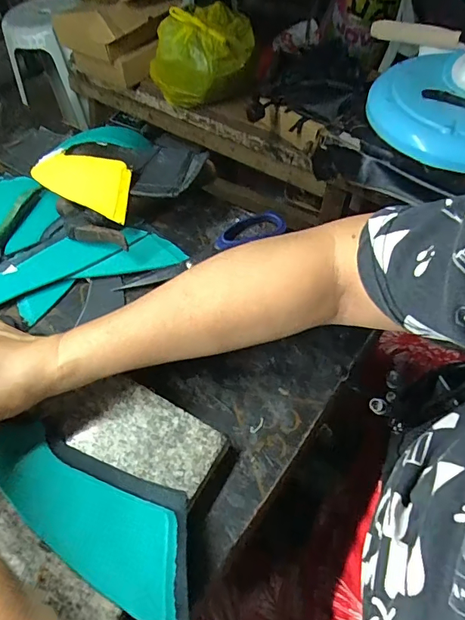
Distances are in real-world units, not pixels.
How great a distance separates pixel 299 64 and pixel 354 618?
35.71 inches

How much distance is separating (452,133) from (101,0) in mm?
925

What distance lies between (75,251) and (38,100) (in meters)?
1.75

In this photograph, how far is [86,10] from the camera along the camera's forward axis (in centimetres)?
106.5

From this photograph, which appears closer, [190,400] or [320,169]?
[190,400]

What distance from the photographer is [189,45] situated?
37.46 inches

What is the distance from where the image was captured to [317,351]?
38.7 centimetres

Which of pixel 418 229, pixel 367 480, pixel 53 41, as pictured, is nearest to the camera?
pixel 418 229

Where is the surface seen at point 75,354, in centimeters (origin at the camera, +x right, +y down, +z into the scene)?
(-11.5, 3.2, 31.0)

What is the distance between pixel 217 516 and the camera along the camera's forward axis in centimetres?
31.7

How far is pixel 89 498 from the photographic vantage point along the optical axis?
0.30m

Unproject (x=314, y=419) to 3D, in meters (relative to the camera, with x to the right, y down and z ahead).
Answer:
(0.065, 0.087, 0.353)

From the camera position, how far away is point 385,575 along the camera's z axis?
0.30 meters

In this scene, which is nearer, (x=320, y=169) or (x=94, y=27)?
(x=320, y=169)

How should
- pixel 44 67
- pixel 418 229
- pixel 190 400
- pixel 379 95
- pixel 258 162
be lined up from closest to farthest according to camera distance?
pixel 418 229 → pixel 190 400 → pixel 379 95 → pixel 258 162 → pixel 44 67

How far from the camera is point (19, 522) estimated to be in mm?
300

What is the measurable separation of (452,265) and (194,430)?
0.21m

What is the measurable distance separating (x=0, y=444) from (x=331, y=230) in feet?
0.97

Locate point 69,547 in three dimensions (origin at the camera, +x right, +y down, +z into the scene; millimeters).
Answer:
(-108, 157, 286)

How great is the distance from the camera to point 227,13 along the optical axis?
1095mm

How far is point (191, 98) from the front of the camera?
106.2 centimetres

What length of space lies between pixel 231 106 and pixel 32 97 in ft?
4.17
